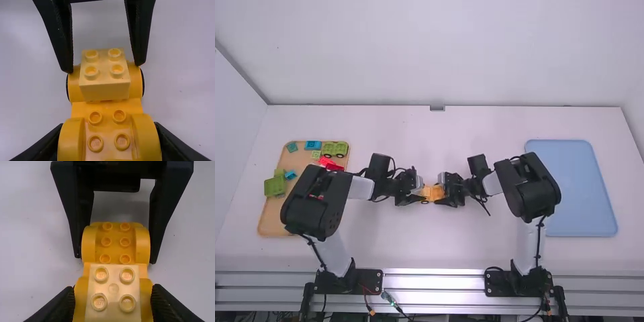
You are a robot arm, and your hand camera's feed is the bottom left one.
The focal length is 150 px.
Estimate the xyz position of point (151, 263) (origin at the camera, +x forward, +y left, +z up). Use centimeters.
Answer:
(13.5, -3.9, -1.9)

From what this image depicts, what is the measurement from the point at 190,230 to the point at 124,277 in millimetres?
107

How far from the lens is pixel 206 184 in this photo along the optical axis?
0.196 meters

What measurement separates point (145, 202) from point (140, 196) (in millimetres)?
12

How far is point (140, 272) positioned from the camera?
0.373 feet

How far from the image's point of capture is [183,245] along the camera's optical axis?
0.504 ft

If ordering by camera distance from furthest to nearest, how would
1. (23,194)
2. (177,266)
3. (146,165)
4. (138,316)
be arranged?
(23,194) → (177,266) → (146,165) → (138,316)

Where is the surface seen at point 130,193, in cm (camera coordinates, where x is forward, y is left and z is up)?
(19.3, -2.9, 6.1)

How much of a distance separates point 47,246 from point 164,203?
0.119 m

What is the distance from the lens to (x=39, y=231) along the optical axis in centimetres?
17.0

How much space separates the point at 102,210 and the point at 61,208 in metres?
0.049

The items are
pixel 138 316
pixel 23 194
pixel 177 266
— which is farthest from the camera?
pixel 23 194

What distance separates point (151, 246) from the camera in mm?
126

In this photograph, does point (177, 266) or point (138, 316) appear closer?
point (138, 316)

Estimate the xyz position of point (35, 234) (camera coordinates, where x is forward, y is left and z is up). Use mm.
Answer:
(168, 77, 8)

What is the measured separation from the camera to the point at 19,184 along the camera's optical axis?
210 millimetres

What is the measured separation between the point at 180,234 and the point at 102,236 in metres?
0.087

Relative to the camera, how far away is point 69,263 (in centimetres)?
14.9

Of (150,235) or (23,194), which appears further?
(23,194)

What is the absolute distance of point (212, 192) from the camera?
18.9cm

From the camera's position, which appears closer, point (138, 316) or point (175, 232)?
point (138, 316)

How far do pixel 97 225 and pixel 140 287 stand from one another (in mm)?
64

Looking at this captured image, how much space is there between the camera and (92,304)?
9.2cm
